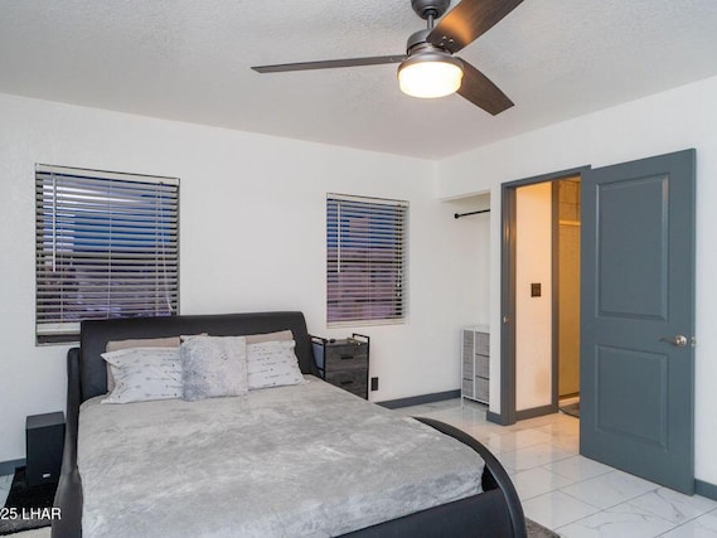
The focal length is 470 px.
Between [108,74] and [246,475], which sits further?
[108,74]

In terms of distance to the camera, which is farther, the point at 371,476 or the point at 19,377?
the point at 19,377

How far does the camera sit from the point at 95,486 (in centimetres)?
178

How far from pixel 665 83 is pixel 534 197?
5.55 ft

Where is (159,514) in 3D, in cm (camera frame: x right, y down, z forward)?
(-66, 82, 158)

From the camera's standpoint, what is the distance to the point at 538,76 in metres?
2.92

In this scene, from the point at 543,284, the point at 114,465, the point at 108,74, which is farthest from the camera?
the point at 543,284

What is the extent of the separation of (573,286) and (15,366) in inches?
202

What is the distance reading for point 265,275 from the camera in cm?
425

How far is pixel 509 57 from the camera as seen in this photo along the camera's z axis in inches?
105

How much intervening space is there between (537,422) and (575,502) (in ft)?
5.28

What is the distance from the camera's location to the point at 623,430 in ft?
11.0

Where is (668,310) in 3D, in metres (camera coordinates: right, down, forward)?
(2.07, 0.28, 3.08)

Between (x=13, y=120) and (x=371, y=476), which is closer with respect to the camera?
(x=371, y=476)

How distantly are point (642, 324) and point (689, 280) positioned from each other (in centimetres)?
44

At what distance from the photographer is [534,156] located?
4.06m

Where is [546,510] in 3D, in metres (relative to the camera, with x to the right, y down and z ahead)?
(1.13, 1.45, 2.79)

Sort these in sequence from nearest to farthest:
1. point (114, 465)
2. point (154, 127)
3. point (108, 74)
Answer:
1. point (114, 465)
2. point (108, 74)
3. point (154, 127)

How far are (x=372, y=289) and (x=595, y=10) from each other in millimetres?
3239

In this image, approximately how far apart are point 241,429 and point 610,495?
2375 millimetres

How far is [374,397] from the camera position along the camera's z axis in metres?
4.77

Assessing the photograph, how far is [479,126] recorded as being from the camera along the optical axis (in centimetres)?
394

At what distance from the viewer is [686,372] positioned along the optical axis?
298 centimetres
